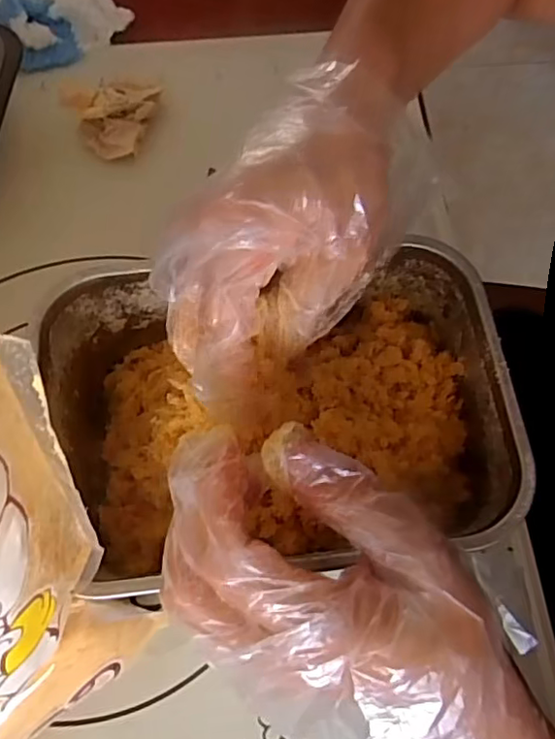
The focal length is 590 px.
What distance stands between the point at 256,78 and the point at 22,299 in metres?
0.249

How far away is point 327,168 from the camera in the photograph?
21.3cm

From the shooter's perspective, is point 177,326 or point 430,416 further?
point 430,416

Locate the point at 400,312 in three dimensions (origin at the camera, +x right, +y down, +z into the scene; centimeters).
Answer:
(7.0, -3.2, 33.5)

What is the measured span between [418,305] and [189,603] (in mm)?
217

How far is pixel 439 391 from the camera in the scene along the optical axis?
308 mm

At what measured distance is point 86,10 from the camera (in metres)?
0.478

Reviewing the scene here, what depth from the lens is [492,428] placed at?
0.918 ft

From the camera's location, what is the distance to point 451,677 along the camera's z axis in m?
0.173

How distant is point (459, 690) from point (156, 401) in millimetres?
210

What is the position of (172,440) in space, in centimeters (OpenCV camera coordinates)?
(-5.1, 3.4, 28.4)

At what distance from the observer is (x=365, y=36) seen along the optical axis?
22.8cm

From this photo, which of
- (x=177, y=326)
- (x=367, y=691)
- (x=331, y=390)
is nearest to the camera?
(x=367, y=691)

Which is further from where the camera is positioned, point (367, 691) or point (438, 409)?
point (438, 409)

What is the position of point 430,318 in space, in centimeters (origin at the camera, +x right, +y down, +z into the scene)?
(8.7, -2.9, 33.6)

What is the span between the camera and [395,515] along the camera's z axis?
19.3cm

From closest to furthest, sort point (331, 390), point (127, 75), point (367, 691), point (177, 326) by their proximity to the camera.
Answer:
point (367, 691), point (177, 326), point (331, 390), point (127, 75)

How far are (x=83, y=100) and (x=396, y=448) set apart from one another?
333mm

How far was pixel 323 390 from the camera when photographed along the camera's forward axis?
0.289 meters

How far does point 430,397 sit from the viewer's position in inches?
11.99

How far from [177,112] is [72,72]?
0.089 m

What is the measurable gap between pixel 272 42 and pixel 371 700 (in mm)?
468
